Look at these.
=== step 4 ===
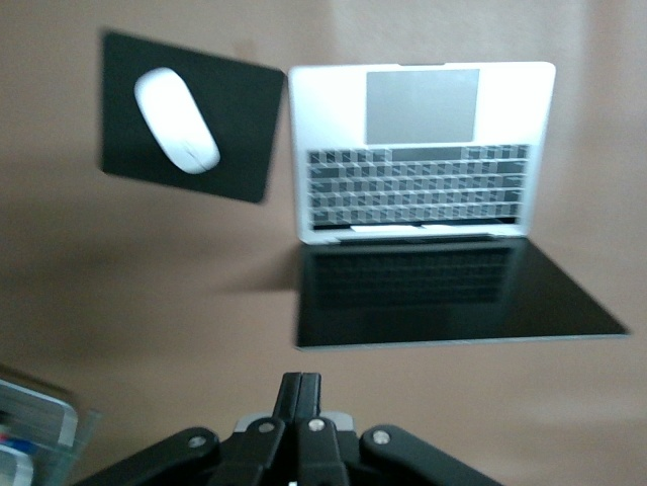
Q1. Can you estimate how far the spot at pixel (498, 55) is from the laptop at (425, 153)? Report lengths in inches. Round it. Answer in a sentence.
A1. As the crow flies, the laptop at (425, 153) to the spot at pixel (498, 55) is 5 inches.

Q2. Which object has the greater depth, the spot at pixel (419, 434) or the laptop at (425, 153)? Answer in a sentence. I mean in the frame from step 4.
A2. From the camera's viewpoint, the farther of the spot at pixel (419, 434) and the laptop at (425, 153) is the spot at pixel (419, 434).

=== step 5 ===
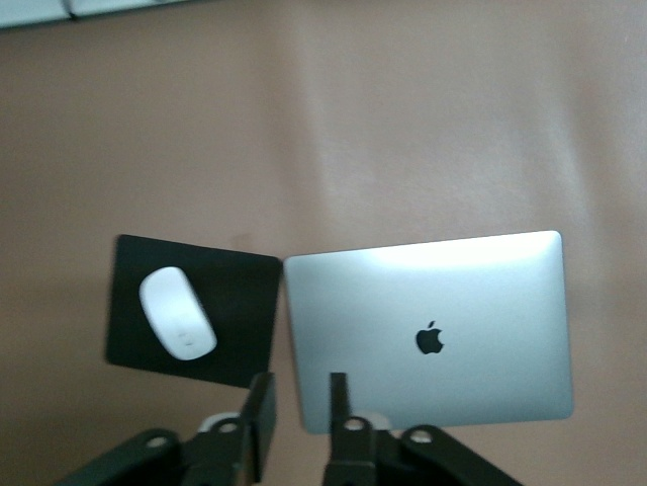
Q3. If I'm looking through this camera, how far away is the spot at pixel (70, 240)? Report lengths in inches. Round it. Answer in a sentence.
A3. The distance between the lens and the spot at pixel (70, 240) is 19 inches.

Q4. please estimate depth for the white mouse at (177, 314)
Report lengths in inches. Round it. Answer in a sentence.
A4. Measured from the camera, the white mouse at (177, 314) is 17 inches away.

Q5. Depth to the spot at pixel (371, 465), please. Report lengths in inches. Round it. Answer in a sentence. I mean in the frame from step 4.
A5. Seen from the camera, the spot at pixel (371, 465) lies at a depth of 4 inches.

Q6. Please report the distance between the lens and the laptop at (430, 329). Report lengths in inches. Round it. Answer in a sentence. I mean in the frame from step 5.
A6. Seen from the camera, the laptop at (430, 329) lies at a depth of 17 inches.

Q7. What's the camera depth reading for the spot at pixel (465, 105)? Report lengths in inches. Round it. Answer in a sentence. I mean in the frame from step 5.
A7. Seen from the camera, the spot at pixel (465, 105) lies at a depth of 17 inches.

